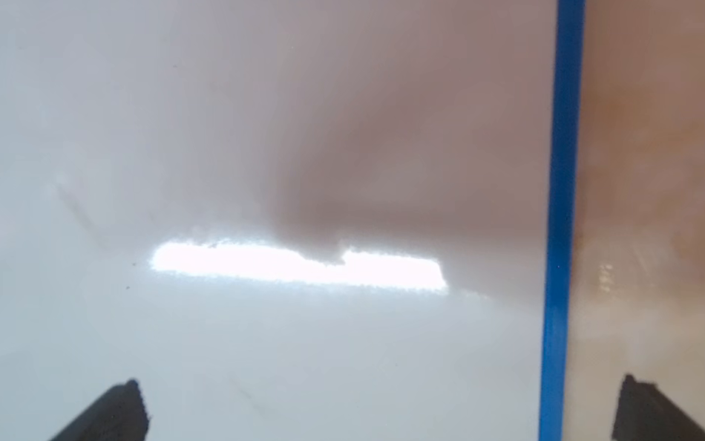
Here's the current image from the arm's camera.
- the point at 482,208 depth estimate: 5 inches
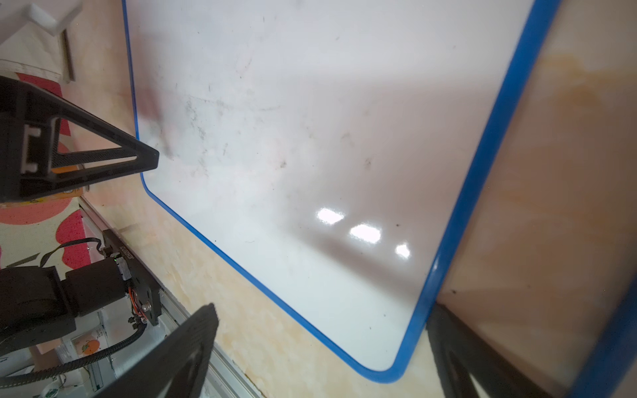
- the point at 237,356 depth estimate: 8 inches
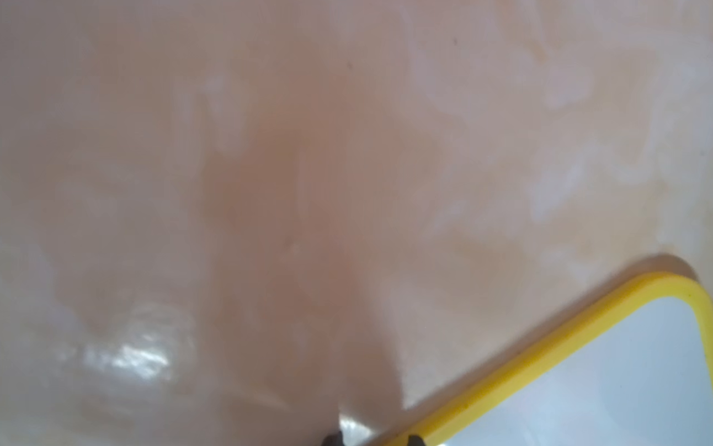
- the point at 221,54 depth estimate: 3 inches
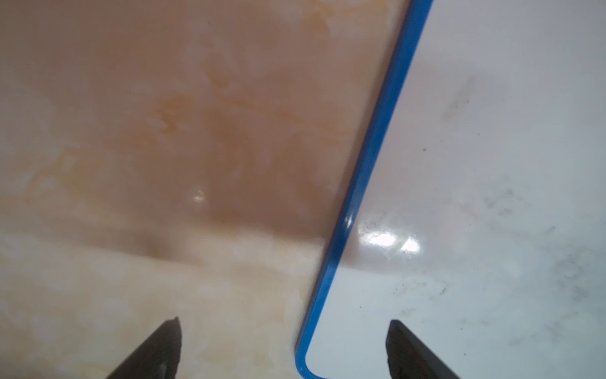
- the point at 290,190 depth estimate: 4 inches
